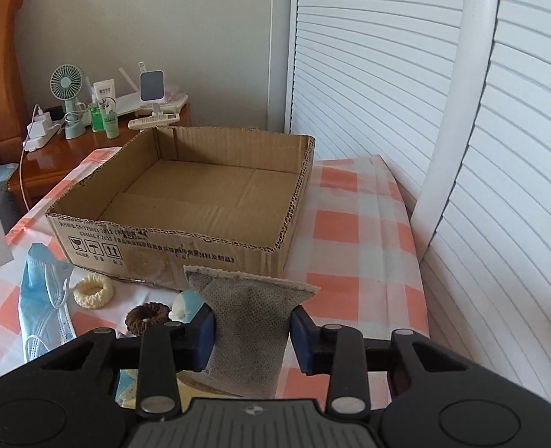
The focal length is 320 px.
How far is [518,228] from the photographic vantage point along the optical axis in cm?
24.9

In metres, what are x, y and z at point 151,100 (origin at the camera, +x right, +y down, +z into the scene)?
(-0.304, -0.312, 0.727)

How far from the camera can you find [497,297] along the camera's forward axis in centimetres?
27.9

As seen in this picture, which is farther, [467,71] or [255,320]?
[467,71]

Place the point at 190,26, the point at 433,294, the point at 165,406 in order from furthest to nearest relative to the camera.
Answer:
1. the point at 190,26
2. the point at 433,294
3. the point at 165,406

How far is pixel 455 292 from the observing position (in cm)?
34.8

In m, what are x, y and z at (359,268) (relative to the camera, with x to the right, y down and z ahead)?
(0.090, 0.047, 0.336)

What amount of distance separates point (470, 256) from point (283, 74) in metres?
0.861

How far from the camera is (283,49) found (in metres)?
0.925

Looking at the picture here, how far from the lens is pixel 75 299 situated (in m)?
0.278

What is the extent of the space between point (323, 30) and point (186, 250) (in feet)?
2.208

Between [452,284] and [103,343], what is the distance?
0.386m

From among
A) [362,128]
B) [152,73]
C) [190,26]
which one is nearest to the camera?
[362,128]

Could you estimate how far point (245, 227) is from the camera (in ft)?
1.175

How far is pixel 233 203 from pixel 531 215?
33.6 cm

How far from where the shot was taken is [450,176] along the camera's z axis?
338 millimetres

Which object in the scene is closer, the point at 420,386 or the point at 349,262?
the point at 420,386

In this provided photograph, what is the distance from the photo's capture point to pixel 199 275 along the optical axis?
14.0cm

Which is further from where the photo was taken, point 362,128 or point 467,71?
point 362,128

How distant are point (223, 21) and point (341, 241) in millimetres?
829

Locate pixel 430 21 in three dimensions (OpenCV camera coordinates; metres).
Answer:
(0.219, -0.282, 0.346)

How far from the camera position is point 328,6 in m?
0.626
